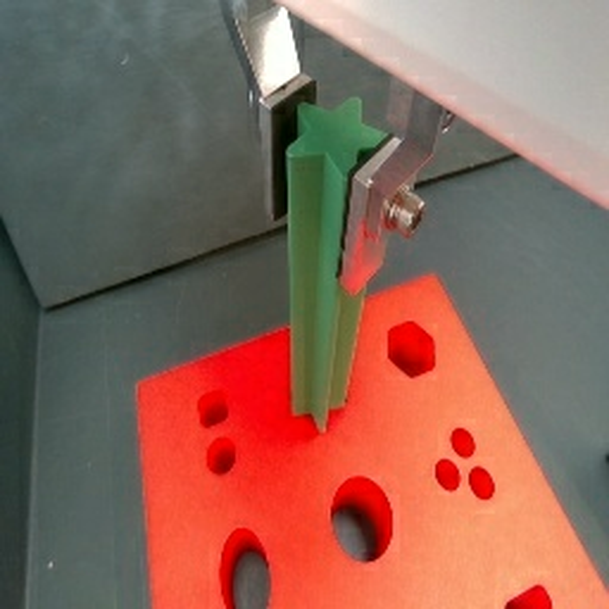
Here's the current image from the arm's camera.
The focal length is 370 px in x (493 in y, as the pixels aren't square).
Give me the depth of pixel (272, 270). Around 36.0 centimetres.
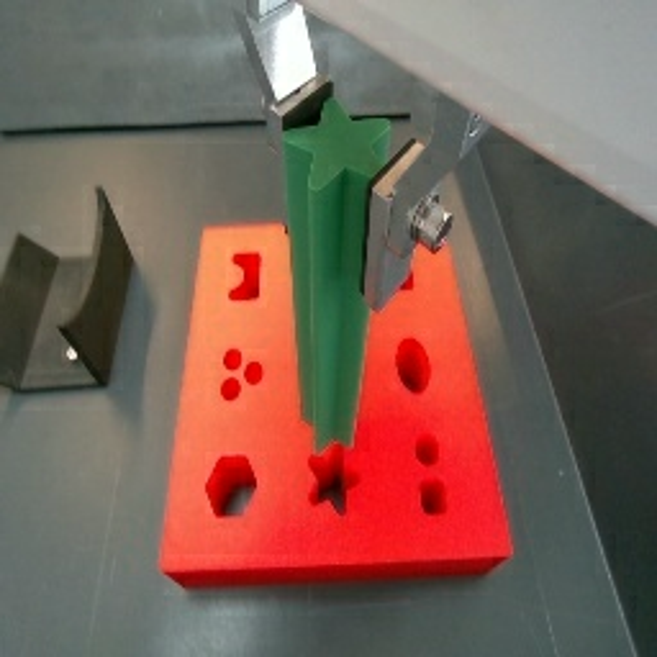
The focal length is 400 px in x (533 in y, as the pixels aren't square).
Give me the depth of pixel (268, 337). Around 32.8 centimetres.
